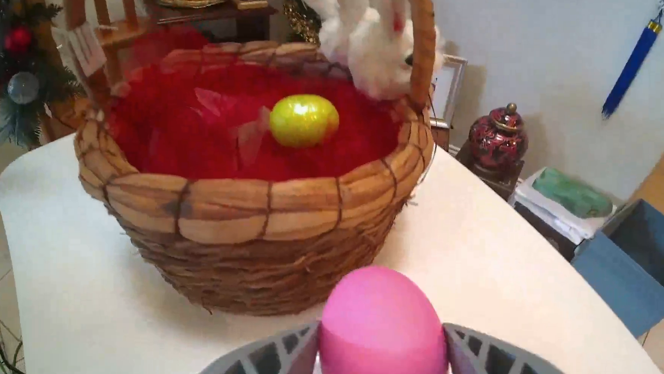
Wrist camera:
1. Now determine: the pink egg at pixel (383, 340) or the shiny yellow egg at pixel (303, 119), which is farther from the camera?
The shiny yellow egg.
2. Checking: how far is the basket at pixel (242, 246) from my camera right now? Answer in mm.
187 mm.
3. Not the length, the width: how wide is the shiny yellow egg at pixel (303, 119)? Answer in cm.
4.4 cm.
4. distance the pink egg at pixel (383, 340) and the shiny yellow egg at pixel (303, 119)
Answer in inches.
6.5 in.
